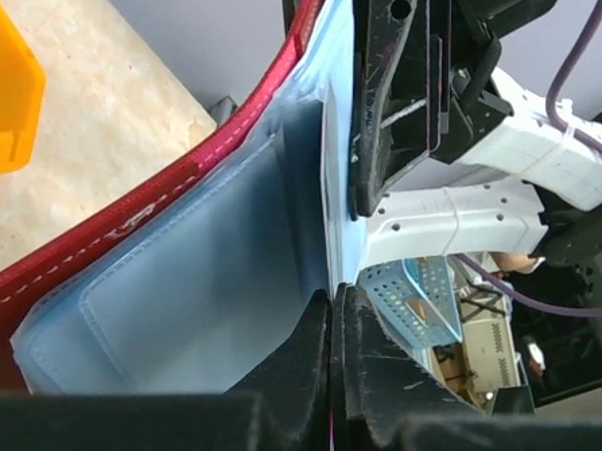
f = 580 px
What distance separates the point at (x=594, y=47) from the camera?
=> 723 millimetres.
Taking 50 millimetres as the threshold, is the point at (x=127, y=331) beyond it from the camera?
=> Yes.
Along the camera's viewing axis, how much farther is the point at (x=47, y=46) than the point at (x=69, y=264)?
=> 418 millimetres.
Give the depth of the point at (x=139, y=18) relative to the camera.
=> 723 millimetres.
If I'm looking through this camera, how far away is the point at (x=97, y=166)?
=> 515 millimetres.
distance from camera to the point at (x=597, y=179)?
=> 473 millimetres.
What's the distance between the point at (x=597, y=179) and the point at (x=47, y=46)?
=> 490 millimetres.
